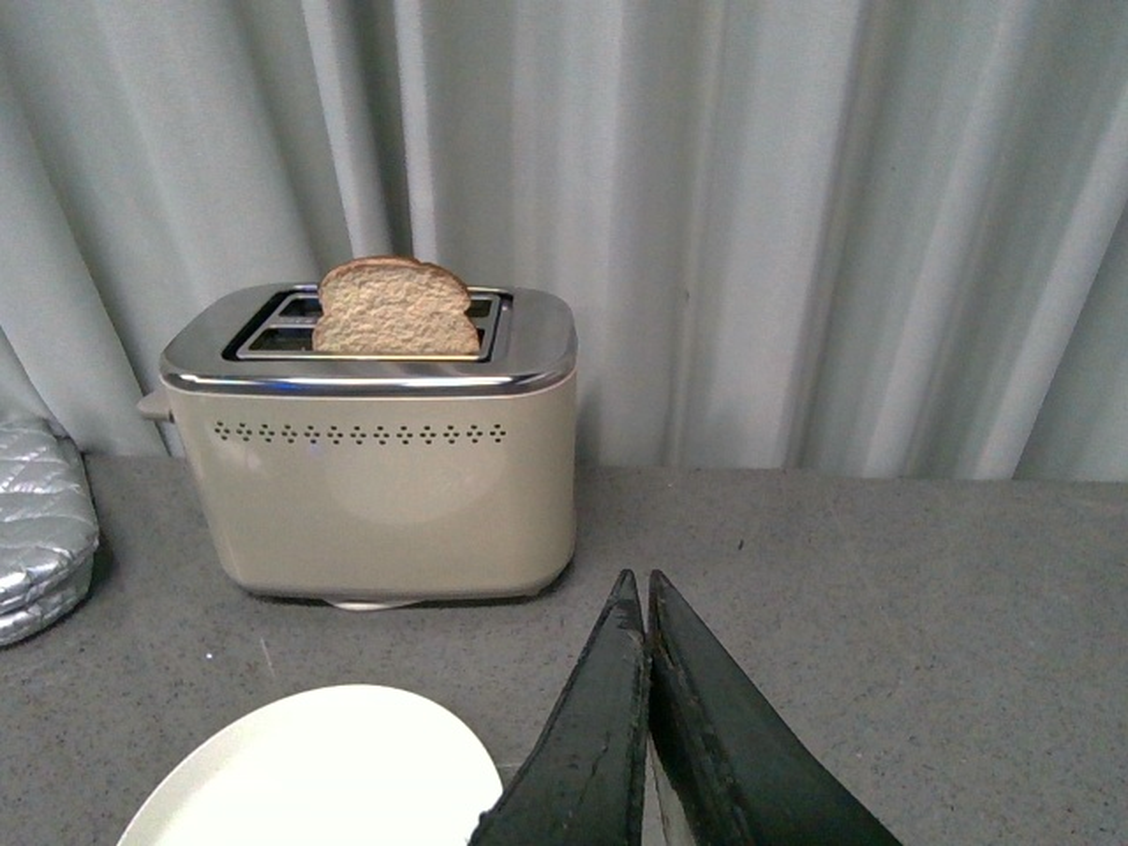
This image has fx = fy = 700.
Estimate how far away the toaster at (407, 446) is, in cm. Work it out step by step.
Actual size ≈ 23.4 cm
Endpoints: (183, 444), (573, 448)
Size in pixels = √((573 − 183)² + (448 − 444)²) = 390 px
Depth = focal length × actual size / size in pixels = 700 × 23.4 / 390 = 42.0 cm
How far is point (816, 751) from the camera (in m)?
0.394
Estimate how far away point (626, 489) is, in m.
0.618
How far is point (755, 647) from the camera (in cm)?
46.1
